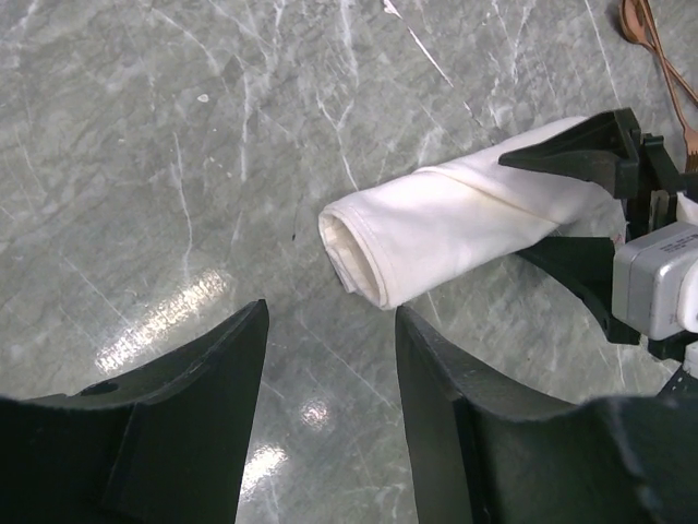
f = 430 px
Input: Say whether the arm needs to shift left or right to align with the napkin near (436, 224).
Output: I'm going with right.
Input: How far in the gripper's pointing direction does the napkin near (436, 224) lie beyond the fingertips?
Output: 13 centimetres in the pointing direction.
